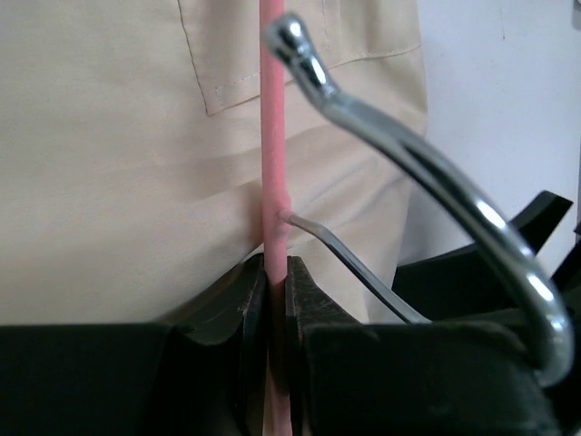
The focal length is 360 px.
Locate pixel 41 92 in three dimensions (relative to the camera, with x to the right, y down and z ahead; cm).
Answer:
(-8.5, -4.4, 11.8)

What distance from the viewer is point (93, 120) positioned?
128 mm

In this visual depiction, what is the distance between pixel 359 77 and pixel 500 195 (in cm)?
19.2

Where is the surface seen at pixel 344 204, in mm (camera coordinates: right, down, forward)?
(27, -10, 184)

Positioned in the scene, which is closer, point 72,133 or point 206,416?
point 206,416

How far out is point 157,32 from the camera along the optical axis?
0.438 feet

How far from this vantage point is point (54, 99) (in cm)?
12.0

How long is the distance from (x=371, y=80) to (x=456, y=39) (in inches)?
3.76

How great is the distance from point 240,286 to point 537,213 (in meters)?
0.185

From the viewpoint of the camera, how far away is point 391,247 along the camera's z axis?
0.216 meters

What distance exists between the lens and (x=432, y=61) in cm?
24.2

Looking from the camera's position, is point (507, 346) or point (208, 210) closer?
point (507, 346)

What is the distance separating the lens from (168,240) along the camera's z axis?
0.145 meters

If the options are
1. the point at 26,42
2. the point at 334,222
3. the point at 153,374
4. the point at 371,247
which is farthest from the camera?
the point at 371,247

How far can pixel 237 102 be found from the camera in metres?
0.155

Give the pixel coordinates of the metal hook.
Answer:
(427,173)

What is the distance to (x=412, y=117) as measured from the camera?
0.235 m

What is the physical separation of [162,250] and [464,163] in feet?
0.774

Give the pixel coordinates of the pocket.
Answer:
(227, 45)
